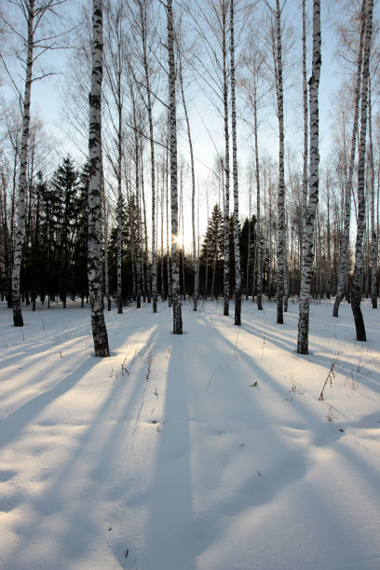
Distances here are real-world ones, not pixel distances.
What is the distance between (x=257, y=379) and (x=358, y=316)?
488 centimetres

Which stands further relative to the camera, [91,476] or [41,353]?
[41,353]

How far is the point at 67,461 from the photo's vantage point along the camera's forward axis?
221 centimetres

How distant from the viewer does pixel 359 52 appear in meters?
8.83

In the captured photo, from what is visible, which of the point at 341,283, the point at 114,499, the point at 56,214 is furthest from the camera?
the point at 56,214

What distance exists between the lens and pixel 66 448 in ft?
7.77

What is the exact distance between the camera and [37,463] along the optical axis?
85.9 inches

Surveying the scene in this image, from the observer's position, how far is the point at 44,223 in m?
21.1

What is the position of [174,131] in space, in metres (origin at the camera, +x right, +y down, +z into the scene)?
(-0.41, -4.11, 6.81)

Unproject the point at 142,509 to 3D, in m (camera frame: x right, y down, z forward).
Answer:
(-0.34, 1.58, 1.78)

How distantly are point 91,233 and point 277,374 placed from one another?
4289mm

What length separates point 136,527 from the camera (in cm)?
166

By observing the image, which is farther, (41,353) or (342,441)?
(41,353)

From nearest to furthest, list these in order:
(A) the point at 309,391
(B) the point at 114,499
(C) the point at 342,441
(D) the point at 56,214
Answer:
(B) the point at 114,499, (C) the point at 342,441, (A) the point at 309,391, (D) the point at 56,214

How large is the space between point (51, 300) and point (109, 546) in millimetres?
33605

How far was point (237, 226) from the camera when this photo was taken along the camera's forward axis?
9.71 meters

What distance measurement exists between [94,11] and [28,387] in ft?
22.8

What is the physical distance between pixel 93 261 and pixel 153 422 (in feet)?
10.9

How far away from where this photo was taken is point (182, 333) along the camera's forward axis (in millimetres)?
7316

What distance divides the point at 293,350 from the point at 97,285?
15.0 ft

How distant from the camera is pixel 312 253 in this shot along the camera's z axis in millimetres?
5562

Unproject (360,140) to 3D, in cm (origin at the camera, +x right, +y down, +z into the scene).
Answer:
(494, -419, 734)

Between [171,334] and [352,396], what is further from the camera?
[171,334]
